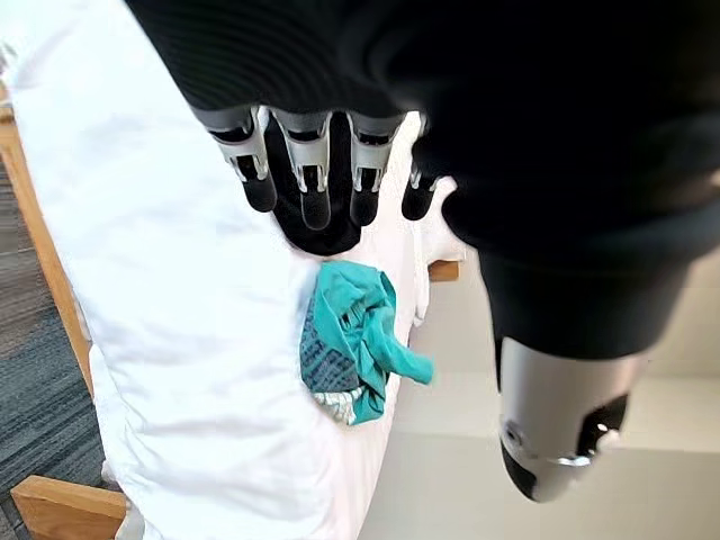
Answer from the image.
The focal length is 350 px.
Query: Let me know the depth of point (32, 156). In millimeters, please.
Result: 306
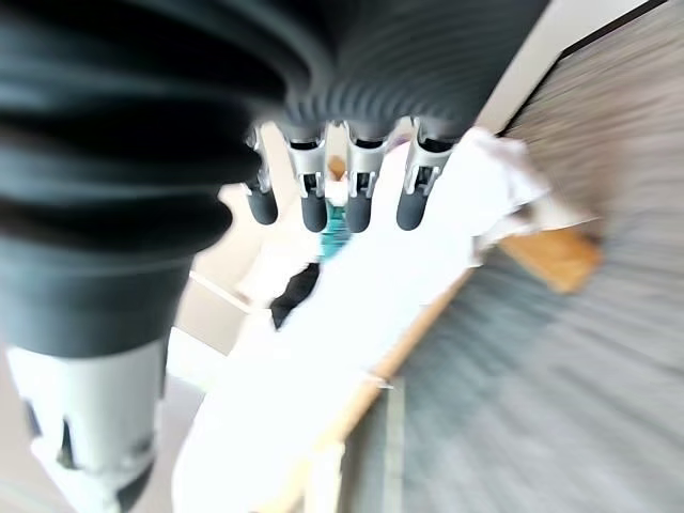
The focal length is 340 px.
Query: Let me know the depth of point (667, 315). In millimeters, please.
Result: 663
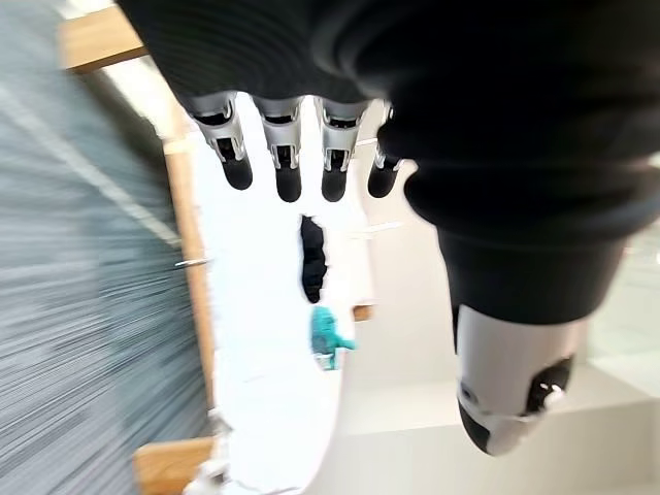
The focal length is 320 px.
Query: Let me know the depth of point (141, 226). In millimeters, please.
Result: 1094
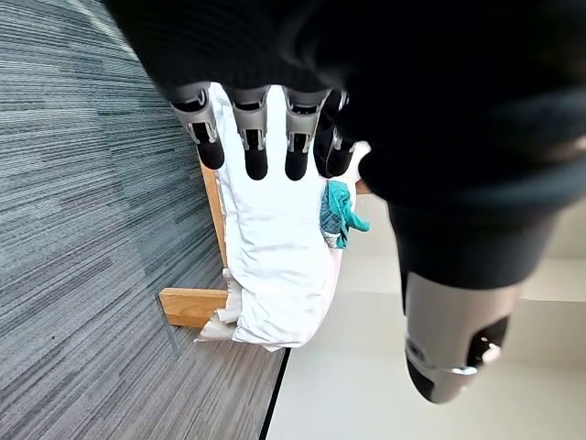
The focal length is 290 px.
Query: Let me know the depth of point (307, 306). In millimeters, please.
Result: 805
